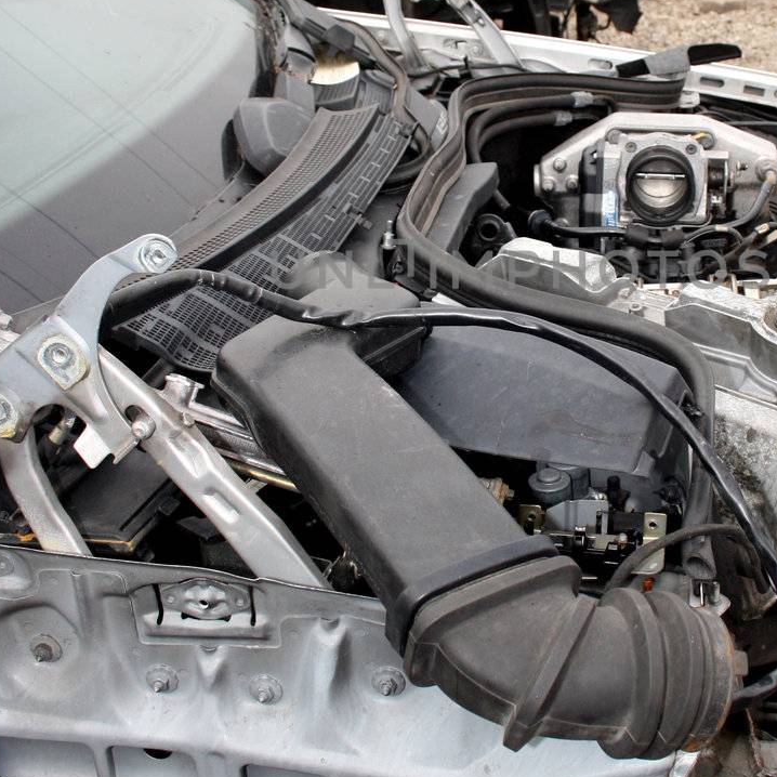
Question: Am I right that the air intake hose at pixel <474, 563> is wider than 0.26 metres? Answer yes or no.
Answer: no

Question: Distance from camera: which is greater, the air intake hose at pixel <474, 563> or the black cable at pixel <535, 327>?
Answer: the black cable

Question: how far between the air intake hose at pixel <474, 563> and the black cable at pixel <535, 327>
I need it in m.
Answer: 0.32 metres

